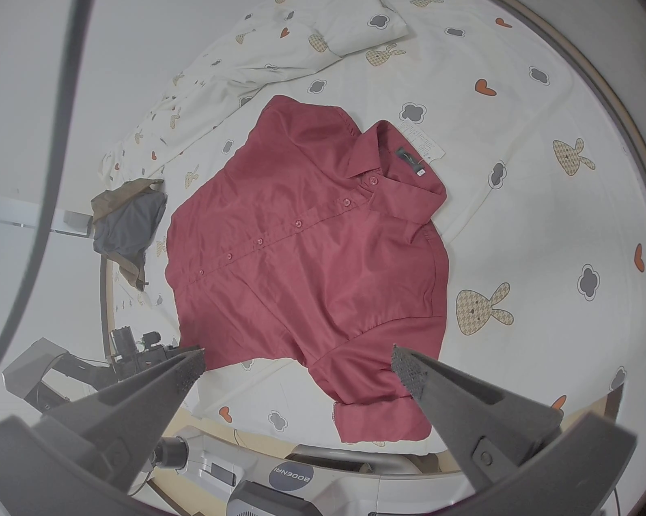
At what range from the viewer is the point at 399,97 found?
311 millimetres

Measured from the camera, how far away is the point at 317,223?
348 mm

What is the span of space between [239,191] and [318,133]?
224 millimetres

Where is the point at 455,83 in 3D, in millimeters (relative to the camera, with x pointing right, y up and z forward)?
(243, 301, 270)

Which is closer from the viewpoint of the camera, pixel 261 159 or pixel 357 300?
pixel 357 300

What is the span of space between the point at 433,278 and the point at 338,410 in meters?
0.224

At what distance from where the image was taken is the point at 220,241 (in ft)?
1.456

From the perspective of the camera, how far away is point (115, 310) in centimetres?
79.7

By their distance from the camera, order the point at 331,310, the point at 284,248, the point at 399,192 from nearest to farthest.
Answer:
the point at 399,192 → the point at 331,310 → the point at 284,248

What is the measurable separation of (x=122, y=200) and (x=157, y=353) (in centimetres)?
55.5

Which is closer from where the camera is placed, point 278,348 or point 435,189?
point 435,189

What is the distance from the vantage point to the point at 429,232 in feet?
0.891

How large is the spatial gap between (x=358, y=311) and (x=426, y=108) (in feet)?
1.146

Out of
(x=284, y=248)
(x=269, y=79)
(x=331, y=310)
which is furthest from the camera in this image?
(x=269, y=79)

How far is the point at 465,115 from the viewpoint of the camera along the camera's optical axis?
0.868 feet

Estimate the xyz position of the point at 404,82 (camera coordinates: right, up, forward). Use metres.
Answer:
(0.161, 0.323, 0.308)

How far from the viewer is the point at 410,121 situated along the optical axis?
0.302 m

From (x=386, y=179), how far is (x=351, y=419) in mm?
332

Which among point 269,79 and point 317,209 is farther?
point 269,79

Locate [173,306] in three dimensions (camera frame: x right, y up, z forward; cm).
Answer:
(-44.2, -14.9, 52.4)

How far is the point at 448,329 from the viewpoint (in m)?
0.259

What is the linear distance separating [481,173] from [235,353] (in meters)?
0.543

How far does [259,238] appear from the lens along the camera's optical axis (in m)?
0.399
